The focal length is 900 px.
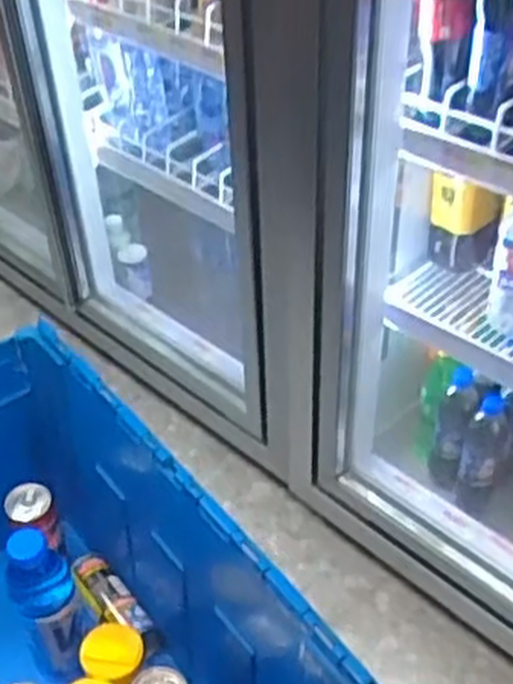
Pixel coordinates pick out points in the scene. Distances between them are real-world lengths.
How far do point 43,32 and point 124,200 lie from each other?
1.261 feet

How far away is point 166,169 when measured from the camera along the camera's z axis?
1632 millimetres

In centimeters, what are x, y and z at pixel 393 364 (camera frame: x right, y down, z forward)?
(22.1, 4.3, 152.3)

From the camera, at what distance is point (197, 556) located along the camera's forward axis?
92.7 centimetres

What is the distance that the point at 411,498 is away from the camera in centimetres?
146.5

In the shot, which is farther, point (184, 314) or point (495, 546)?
point (184, 314)

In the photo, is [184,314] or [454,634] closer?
[454,634]

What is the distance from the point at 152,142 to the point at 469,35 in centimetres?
78.1

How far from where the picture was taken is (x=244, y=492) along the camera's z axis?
5.728ft

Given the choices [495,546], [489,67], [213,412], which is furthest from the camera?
[213,412]

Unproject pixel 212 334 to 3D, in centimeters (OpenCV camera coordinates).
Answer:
(-9.2, -1.1, 183.0)

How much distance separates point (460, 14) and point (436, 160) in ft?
0.552

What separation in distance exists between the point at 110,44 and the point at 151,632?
109.5 centimetres

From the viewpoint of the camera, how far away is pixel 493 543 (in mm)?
1394

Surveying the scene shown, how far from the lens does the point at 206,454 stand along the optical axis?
181.5 cm

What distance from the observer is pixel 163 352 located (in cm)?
180.1

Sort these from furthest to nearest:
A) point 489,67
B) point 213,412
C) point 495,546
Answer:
1. point 213,412
2. point 495,546
3. point 489,67

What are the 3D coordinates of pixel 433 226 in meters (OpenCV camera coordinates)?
(0.251, -0.162, 1.371)

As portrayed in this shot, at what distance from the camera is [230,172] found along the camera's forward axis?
1.542 meters

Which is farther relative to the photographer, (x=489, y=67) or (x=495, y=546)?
(x=495, y=546)

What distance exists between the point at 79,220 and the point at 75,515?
934mm

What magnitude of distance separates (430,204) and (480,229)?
79 mm

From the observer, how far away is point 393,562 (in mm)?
1528
